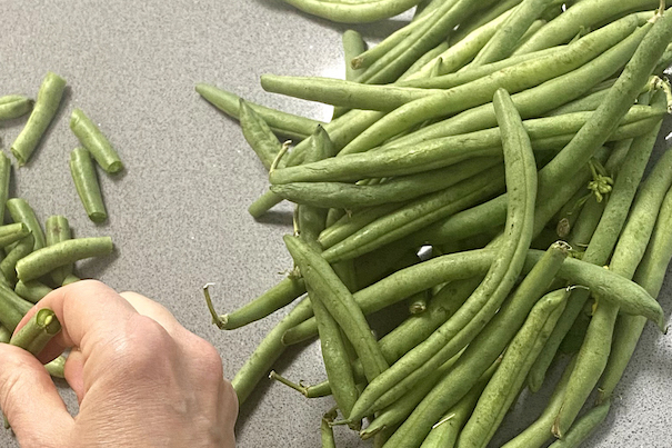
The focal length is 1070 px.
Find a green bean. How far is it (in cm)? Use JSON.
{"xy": [448, 149], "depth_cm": 35.6}
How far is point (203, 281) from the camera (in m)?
0.419
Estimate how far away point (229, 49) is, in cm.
44.2
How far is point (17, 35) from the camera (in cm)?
46.8
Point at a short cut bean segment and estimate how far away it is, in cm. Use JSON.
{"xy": [39, 119], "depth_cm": 44.6}
